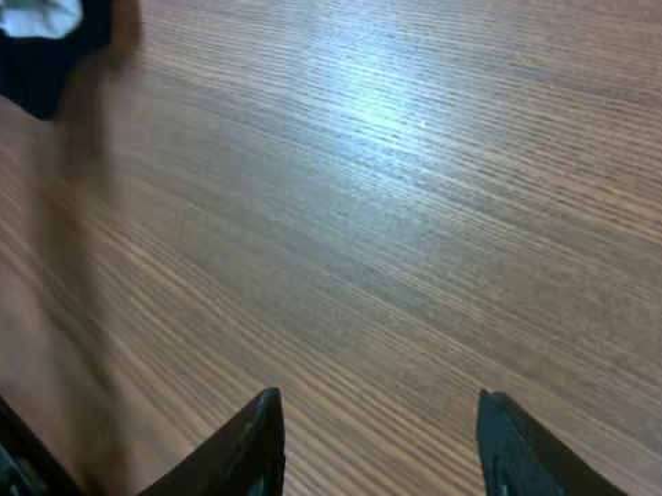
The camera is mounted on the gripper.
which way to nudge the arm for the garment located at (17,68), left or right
Left
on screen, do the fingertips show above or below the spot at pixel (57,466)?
Above
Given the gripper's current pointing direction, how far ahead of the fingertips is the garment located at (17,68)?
About 12.5 inches
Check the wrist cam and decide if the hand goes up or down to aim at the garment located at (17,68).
Up
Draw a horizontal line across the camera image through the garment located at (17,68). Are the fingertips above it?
No
